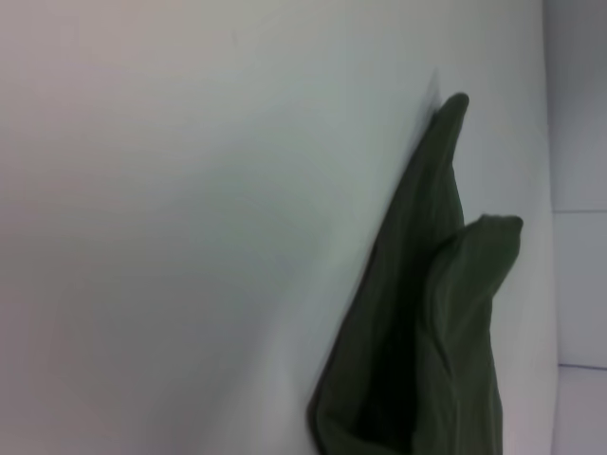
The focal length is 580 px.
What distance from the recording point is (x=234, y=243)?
133mm

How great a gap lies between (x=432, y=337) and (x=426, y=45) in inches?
5.80

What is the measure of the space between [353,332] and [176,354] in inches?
3.61

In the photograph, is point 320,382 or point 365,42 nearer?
point 320,382

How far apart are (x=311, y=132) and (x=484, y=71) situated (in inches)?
11.95

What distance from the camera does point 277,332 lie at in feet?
0.49

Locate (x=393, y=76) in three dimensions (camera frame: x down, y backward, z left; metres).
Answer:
(-0.064, -0.239, -0.039)

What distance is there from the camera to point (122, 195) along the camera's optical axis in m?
0.10

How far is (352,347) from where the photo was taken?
0.633 ft

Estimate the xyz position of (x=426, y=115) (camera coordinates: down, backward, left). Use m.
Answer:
(-0.057, -0.286, -0.064)

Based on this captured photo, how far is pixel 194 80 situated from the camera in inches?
4.67

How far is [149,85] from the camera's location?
0.350ft

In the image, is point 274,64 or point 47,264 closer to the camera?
point 47,264

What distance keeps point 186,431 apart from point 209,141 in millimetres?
60

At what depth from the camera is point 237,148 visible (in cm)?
13.3

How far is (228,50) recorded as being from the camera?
0.425 ft

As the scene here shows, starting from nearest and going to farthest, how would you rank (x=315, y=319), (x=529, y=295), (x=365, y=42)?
(x=315, y=319)
(x=365, y=42)
(x=529, y=295)

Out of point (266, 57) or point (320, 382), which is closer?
point (266, 57)

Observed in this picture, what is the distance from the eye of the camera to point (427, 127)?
288 mm

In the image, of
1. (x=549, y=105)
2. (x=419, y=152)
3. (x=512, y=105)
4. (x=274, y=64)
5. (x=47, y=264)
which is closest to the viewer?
(x=47, y=264)

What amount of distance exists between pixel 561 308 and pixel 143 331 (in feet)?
3.71

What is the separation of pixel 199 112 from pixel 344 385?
0.11 meters

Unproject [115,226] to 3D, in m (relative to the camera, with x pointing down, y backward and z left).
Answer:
(-0.001, -0.099, 0.031)
